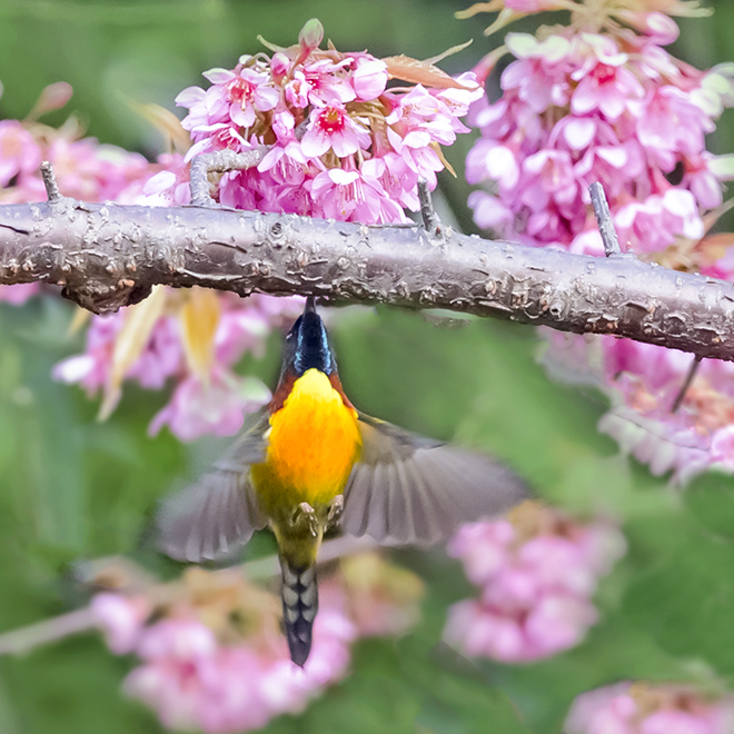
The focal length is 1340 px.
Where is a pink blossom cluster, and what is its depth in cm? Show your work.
Location: (328, 129)
Edges: (182, 125), (465, 131)
Apparent span = sqrt((465 - 182)^2 + (131 - 125)^2) = 283 px
Physical span ≈ 7.6 cm
Depth = focal length * physical span / apparent span = 1340 * 7.6 / 283 = 36.0 cm
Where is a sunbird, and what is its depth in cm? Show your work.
Location: (328, 480)
Edges: (165, 505), (509, 470)
Apparent span = sqrt((509 - 165)^2 + (505 - 470)^2) = 346 px
Physical span ≈ 10.7 cm
Depth = focal length * physical span / apparent span = 1340 * 10.7 / 346 = 41.4 cm
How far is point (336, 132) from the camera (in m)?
0.358
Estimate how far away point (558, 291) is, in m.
0.359
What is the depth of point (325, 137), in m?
0.357
